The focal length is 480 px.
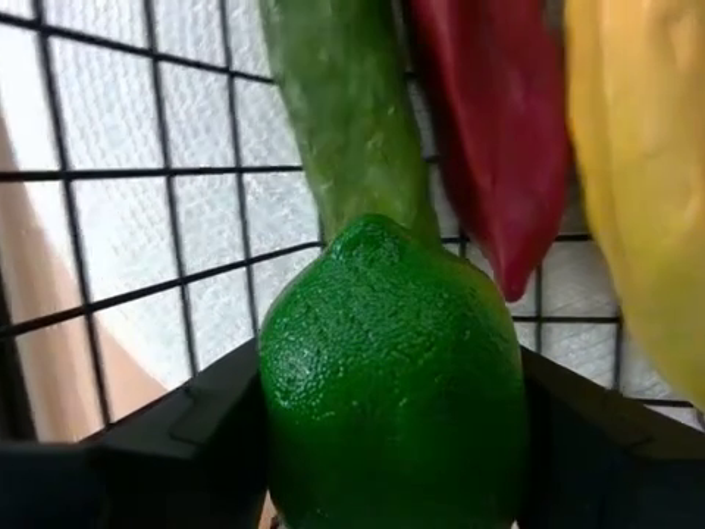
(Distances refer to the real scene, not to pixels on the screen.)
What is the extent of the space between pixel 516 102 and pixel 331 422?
10.7cm

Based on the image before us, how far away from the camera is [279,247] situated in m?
0.185

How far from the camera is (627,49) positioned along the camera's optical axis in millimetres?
115

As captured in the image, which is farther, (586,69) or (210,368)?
(586,69)

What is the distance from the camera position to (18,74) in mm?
200

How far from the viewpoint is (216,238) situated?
19.1cm

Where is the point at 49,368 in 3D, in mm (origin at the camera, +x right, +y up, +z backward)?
(-149, -51, -228)

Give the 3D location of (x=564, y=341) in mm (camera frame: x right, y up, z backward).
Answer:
(73, -26, -163)

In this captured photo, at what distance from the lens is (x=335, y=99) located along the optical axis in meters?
0.141

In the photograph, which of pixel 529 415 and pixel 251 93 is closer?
pixel 529 415

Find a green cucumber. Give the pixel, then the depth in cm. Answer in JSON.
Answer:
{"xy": [348, 103], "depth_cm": 14.1}

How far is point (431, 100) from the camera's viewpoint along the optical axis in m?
0.149

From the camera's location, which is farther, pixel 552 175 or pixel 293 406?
pixel 552 175

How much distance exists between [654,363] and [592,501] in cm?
9.0

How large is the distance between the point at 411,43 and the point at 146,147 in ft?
0.370

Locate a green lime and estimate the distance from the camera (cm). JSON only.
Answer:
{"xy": [388, 373], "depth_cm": 7.2}

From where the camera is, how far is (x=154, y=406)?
0.217 ft

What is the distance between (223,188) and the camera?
0.186 meters
